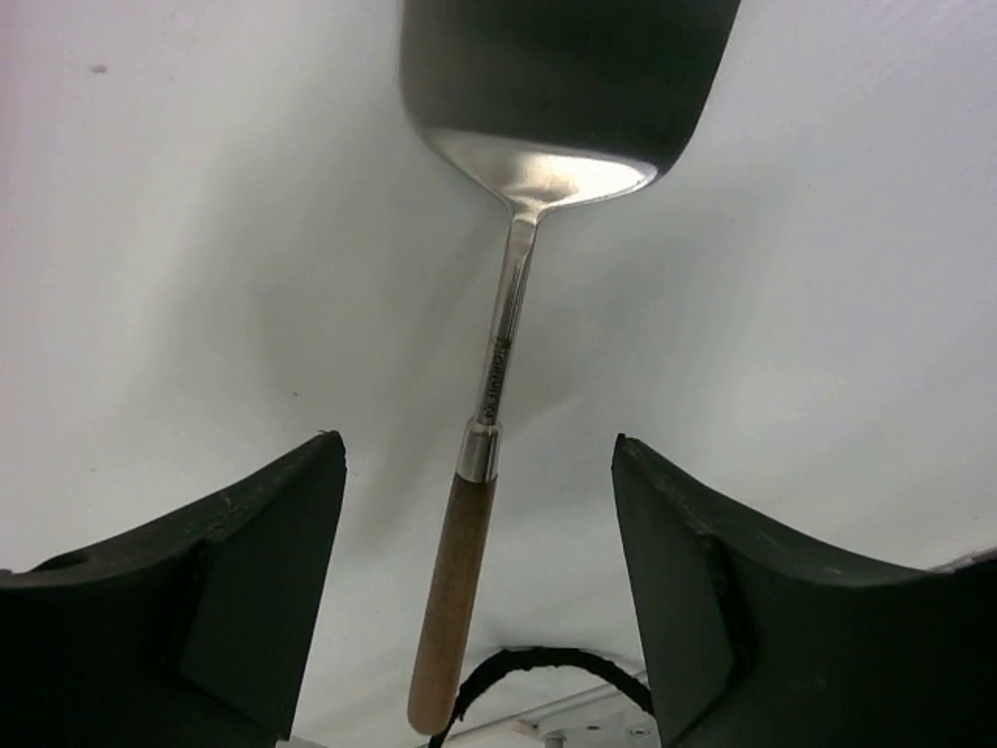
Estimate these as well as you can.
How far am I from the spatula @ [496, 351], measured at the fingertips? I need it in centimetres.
about 2.7 centimetres
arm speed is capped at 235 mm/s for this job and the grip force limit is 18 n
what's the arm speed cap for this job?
235 mm/s
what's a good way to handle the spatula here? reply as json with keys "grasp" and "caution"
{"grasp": "close on the wooden handle", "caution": "keep the wide metal blade from scraping or knocking into things"}
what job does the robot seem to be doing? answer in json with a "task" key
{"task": "probably lining up the open gripper to pick up the spatula"}
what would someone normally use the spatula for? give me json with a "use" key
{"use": "flipping, turning and lifting food while cooking"}
